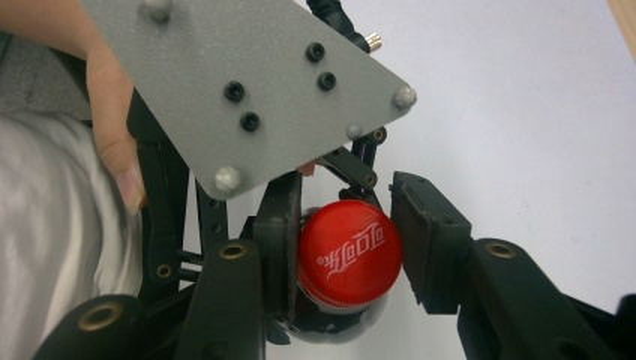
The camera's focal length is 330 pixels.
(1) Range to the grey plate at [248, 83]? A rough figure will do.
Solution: Measured from the camera, the grey plate at [248, 83] is 4 inches away.
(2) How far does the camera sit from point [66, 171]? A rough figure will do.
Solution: The camera is separated from point [66, 171] by 11 inches.
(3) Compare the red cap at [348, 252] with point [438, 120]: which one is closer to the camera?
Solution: Comparing the red cap at [348, 252] and point [438, 120], the smaller distance from the camera belongs to the red cap at [348, 252].
